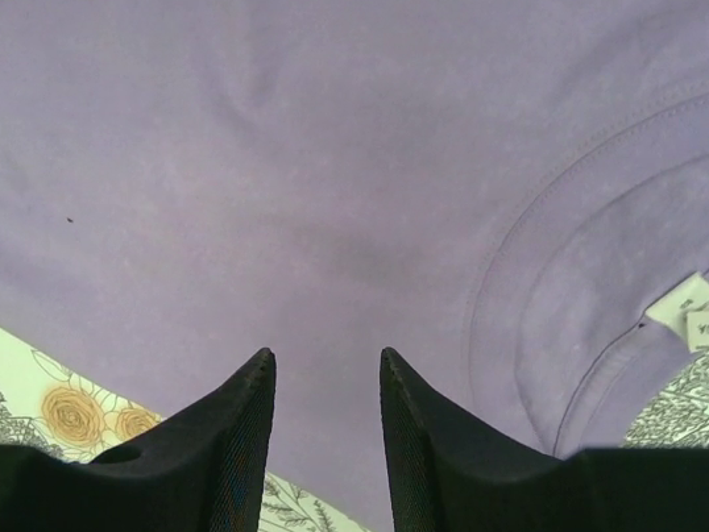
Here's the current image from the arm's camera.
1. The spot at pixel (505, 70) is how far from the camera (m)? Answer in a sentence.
The spot at pixel (505, 70) lies at roughly 0.204 m from the camera.
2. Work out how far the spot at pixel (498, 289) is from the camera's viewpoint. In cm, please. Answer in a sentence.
The spot at pixel (498, 289) lies at roughly 22.6 cm from the camera.
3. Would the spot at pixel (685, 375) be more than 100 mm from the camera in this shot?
Yes
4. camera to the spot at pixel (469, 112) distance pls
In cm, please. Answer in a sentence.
The spot at pixel (469, 112) is at a depth of 20.9 cm.
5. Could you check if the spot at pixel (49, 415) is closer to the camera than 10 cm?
No
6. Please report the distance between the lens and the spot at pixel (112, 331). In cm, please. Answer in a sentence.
From where the picture was taken, the spot at pixel (112, 331) is about 26.2 cm away.
